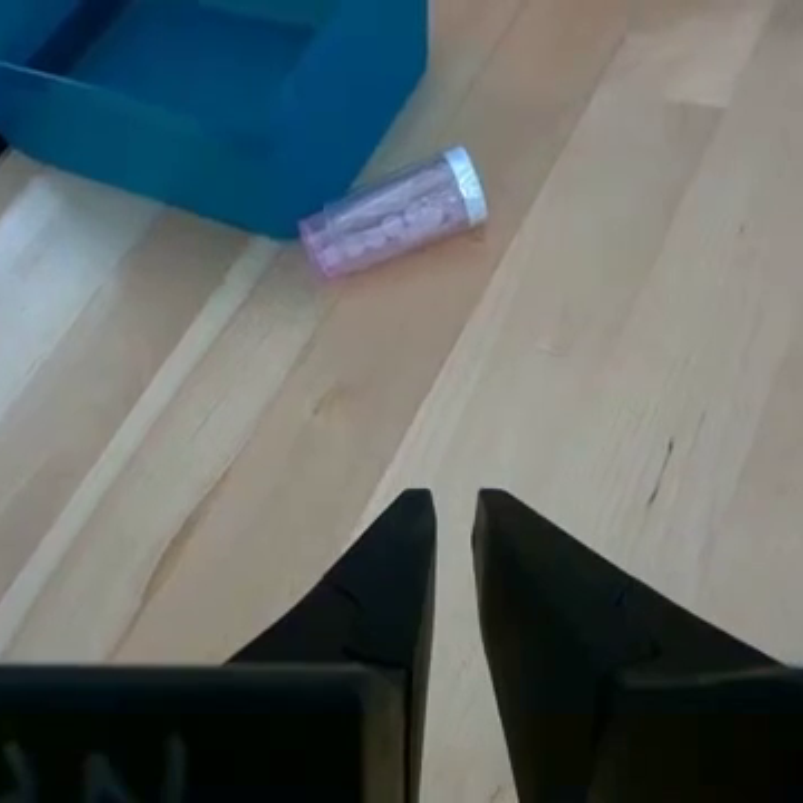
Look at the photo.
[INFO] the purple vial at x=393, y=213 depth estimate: 24.6 centimeters
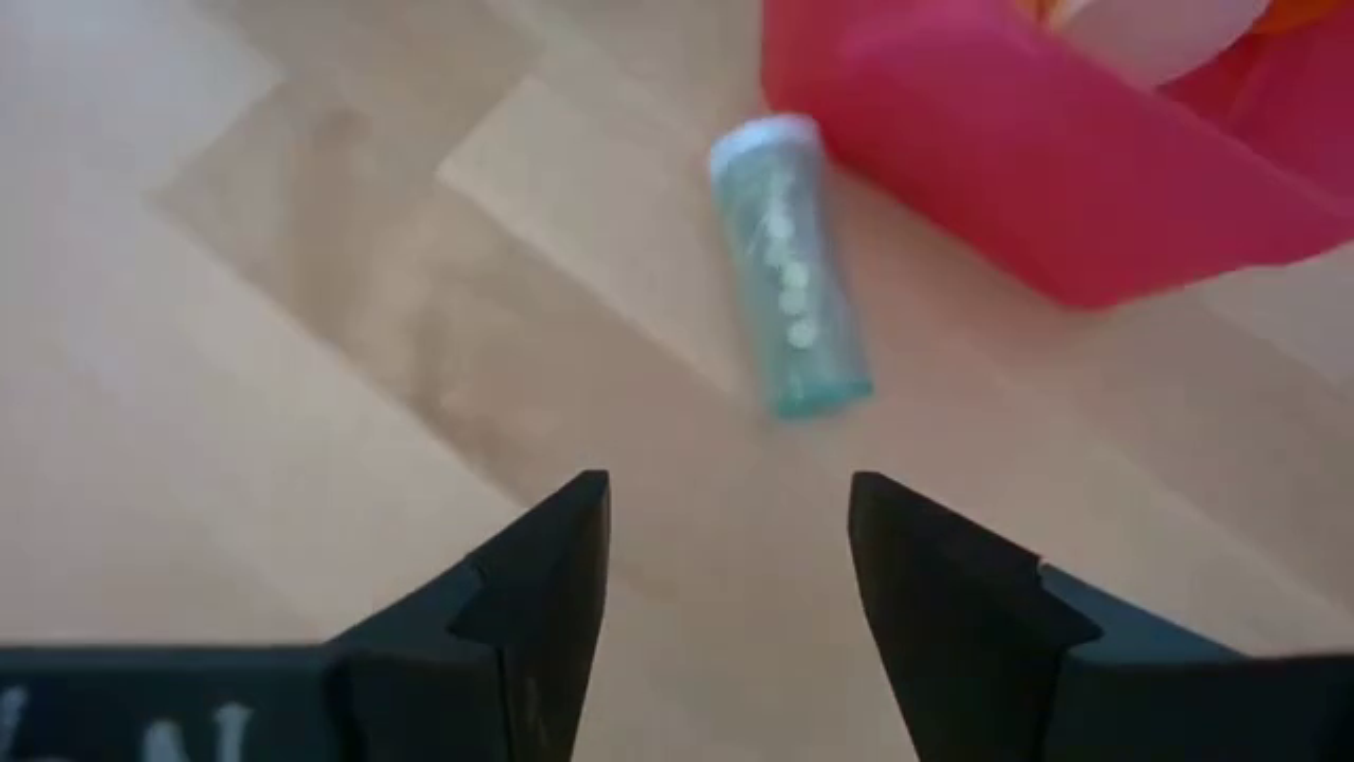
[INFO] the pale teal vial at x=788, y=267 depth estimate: 15.0 centimeters
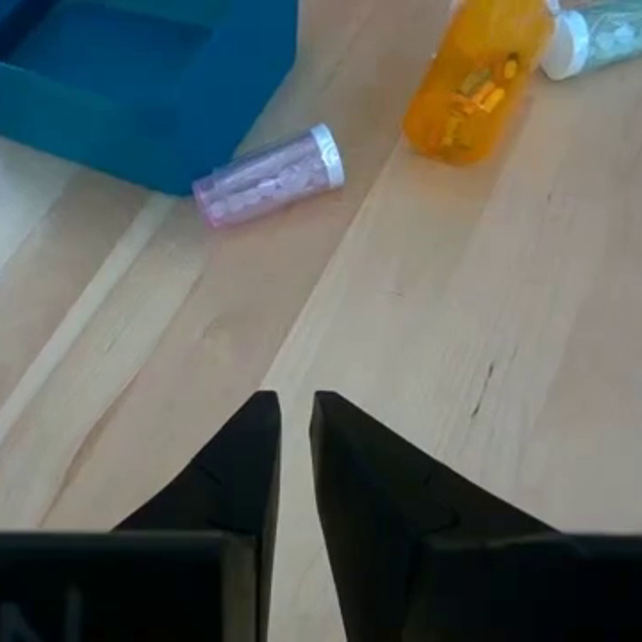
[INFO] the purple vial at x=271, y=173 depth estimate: 24.4 centimeters
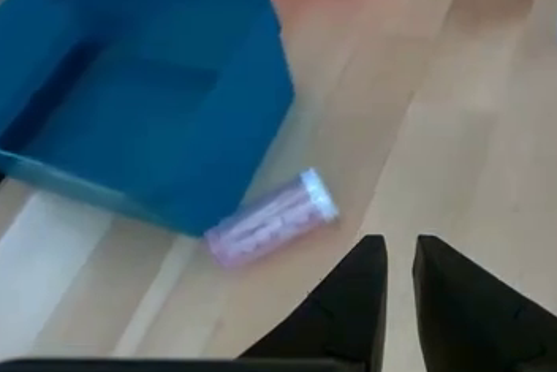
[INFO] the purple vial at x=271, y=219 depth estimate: 24.1 centimeters
